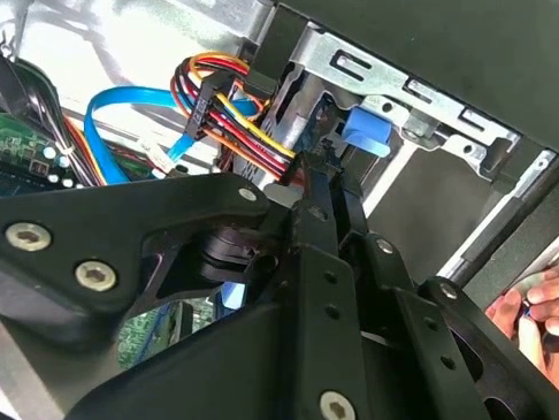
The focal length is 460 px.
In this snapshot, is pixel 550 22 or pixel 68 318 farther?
pixel 550 22

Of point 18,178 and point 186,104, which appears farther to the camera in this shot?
point 18,178

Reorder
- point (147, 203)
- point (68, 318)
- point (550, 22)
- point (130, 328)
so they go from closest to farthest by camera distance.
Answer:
point (68, 318), point (147, 203), point (550, 22), point (130, 328)

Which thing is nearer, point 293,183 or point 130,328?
point 293,183

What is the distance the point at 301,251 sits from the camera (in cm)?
9.5

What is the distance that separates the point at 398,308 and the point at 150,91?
13.9cm

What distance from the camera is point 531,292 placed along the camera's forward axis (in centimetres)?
41.0

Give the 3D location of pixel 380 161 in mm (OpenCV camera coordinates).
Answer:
(37, -18, 169)

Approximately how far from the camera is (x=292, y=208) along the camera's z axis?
118 millimetres

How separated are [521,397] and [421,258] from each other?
0.123m

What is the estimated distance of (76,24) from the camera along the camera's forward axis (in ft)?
0.904

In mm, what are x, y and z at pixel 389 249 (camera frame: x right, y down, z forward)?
(30, 11, 125)

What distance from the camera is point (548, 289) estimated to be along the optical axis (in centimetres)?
39.9

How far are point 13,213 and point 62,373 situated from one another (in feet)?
0.086

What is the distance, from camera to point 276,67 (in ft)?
0.424

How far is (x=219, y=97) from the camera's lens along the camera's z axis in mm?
154

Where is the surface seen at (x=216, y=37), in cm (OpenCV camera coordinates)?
(-3.9, -10.8, 28.5)

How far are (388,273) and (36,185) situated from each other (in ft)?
0.880

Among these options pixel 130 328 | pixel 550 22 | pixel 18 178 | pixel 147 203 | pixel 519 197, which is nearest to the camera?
pixel 147 203

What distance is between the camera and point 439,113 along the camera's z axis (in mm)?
143

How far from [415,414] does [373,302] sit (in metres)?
0.034

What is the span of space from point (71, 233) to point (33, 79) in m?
0.182

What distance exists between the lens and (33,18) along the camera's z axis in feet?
0.892
